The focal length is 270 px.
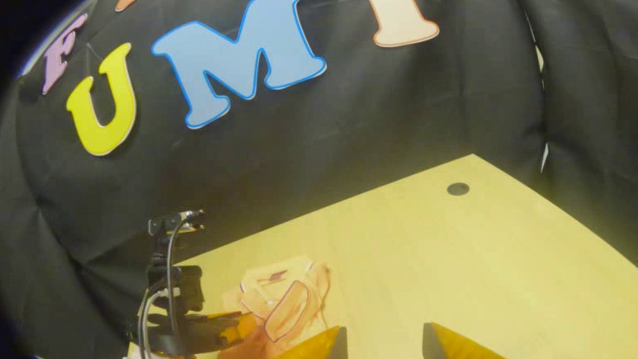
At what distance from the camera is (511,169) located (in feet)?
2.12

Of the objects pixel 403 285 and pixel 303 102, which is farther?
pixel 303 102

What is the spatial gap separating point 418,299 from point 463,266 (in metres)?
0.10

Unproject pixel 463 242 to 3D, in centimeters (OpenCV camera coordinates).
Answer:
(25.2, 12.2, 40.3)

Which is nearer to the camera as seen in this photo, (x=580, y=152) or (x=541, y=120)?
(x=580, y=152)

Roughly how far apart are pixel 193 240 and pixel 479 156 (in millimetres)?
905

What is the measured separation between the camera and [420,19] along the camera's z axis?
54.3cm

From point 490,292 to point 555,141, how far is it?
55.6 cm

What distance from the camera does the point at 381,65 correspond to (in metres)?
0.60

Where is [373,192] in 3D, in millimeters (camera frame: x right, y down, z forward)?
(147, 40, 707)

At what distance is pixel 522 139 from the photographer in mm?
593

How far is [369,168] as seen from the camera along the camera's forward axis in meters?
0.70

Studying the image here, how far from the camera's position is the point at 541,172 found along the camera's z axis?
23.40 inches

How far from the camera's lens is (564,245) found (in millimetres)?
275

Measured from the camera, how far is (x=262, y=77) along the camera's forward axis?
0.60 metres

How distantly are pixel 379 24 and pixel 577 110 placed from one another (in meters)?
0.55

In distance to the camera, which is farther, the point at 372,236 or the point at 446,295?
the point at 372,236
